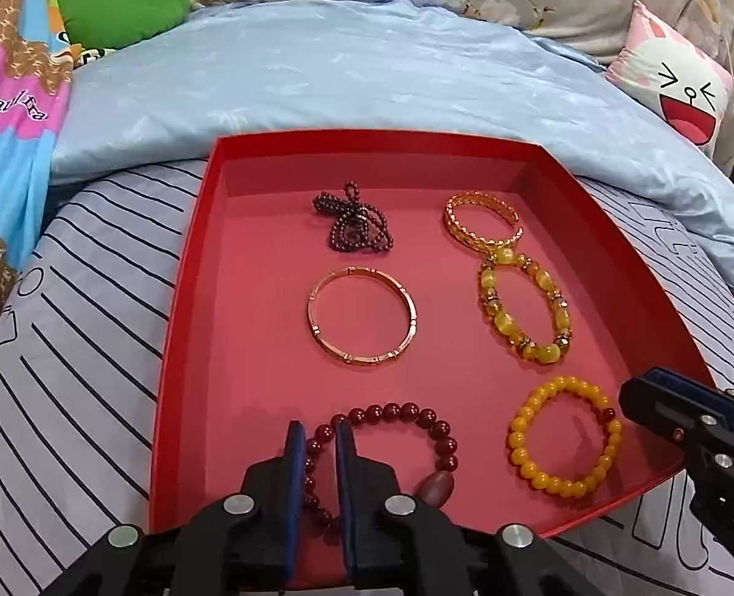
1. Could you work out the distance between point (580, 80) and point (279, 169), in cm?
approx. 77.9 centimetres
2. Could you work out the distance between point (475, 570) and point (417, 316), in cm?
approx. 14.1 centimetres
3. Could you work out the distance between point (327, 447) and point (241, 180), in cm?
approx. 18.3 centimetres
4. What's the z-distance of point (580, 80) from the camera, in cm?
approx. 64.0 centimetres
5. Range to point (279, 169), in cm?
approx. 23.9 centimetres
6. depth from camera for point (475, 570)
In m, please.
approx. 0.060 metres
